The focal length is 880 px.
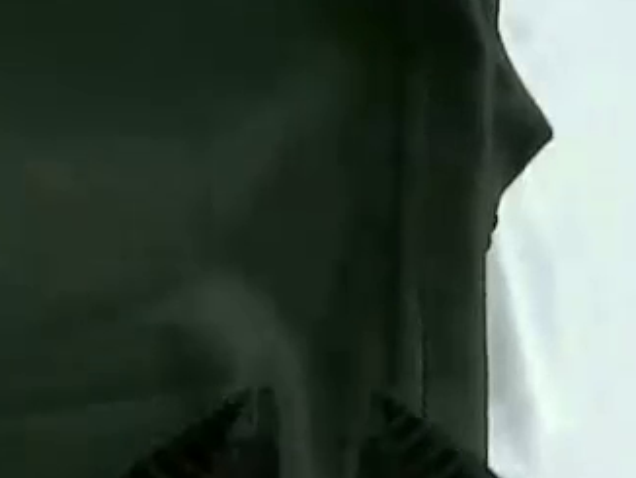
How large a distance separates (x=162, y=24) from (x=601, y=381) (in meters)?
0.151

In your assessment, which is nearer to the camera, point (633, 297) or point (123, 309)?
point (123, 309)

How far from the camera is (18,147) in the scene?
212 mm

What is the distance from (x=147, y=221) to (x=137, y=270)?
1.2 cm

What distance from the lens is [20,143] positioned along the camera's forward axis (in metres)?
0.212

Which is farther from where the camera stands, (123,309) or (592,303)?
(592,303)

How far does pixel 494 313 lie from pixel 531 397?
2.5 centimetres

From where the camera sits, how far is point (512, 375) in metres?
0.241

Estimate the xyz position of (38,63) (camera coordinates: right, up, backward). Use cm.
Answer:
(-6.8, 4.2, -21.7)

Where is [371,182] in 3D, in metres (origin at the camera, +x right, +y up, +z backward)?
(0.013, 0.014, -0.220)

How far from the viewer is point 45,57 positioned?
0.218 metres

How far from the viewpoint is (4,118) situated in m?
0.213

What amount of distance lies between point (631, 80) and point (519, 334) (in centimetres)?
8.3

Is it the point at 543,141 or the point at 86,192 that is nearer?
the point at 86,192

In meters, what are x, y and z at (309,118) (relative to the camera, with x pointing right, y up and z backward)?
(-0.002, 0.030, -0.223)

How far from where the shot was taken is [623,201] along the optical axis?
0.831 feet

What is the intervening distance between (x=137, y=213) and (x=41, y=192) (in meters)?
0.023

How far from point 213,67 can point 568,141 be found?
10.5 cm

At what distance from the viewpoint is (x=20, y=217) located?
0.207 metres

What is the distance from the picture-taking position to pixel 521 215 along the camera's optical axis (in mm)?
250

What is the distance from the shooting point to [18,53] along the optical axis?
0.217 meters
